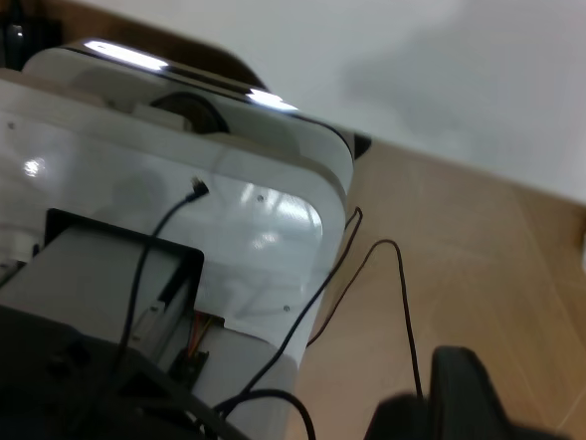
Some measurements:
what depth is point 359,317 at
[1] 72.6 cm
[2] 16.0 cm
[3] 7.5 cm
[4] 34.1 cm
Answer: [1] 72.6 cm
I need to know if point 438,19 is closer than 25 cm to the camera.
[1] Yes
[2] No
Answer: [2] No
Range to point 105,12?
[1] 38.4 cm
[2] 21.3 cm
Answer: [1] 38.4 cm
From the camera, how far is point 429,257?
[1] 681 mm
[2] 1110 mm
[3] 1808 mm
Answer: [1] 681 mm
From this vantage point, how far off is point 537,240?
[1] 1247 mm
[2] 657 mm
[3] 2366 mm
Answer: [2] 657 mm
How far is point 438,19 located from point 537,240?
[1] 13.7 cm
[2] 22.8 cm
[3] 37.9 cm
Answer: [3] 37.9 cm
